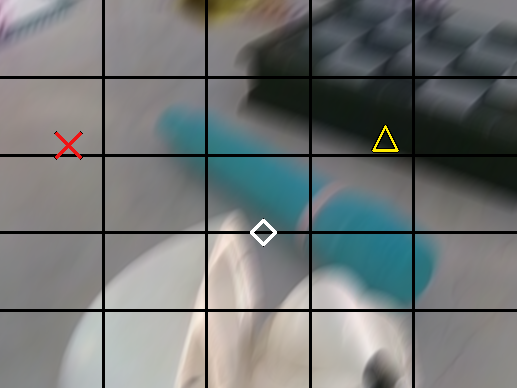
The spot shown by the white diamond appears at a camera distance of 387 millimeters.
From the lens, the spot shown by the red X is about 477 millimeters away.
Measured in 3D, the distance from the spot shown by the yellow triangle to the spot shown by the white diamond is 122 millimeters.
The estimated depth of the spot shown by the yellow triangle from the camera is 449 millimeters.
